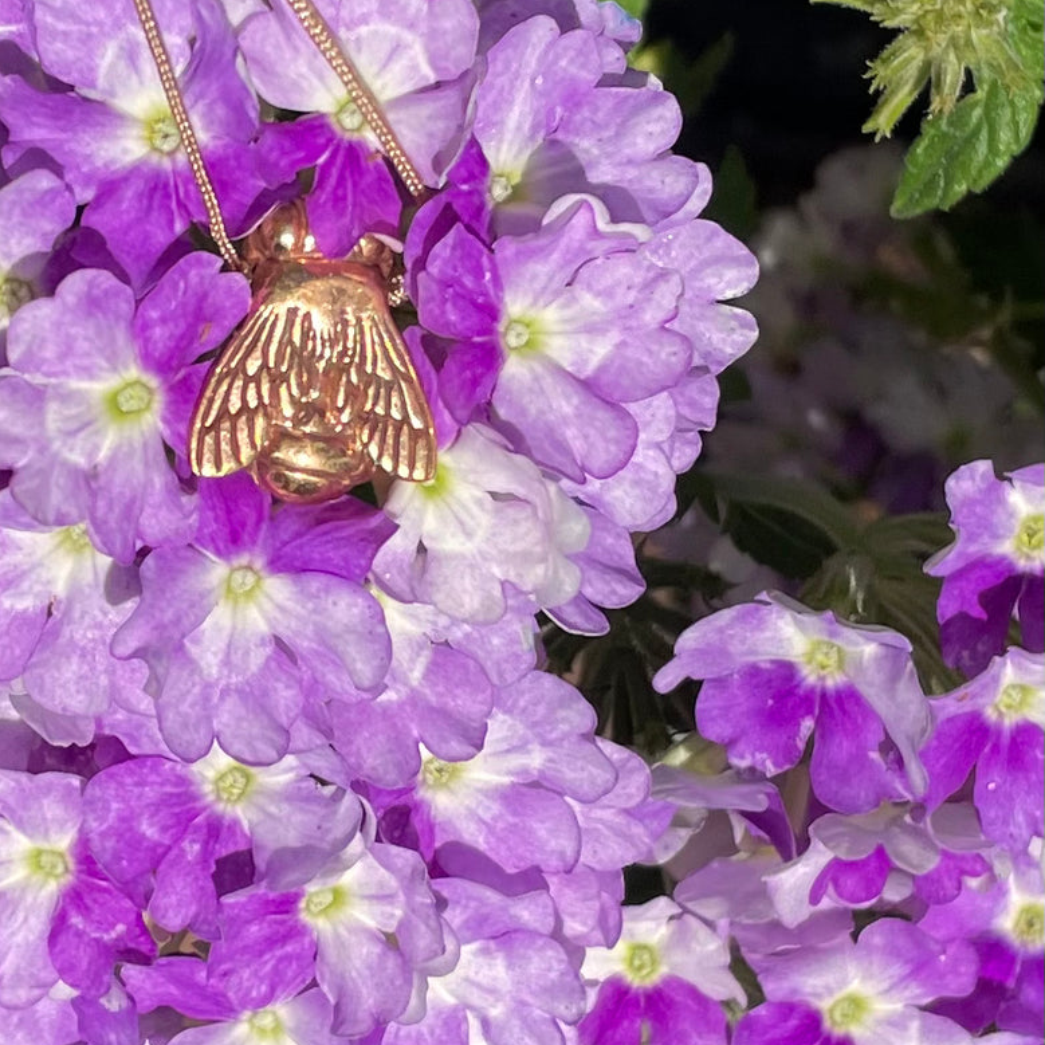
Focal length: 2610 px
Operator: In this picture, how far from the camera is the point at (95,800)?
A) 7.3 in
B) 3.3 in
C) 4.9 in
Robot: A) 7.3 in
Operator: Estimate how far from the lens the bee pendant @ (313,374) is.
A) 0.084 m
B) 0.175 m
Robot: B) 0.175 m
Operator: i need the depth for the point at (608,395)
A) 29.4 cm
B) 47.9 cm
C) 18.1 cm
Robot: C) 18.1 cm
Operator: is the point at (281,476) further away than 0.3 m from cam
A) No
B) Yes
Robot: A) No
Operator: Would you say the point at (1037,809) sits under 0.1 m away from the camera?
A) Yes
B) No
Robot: B) No
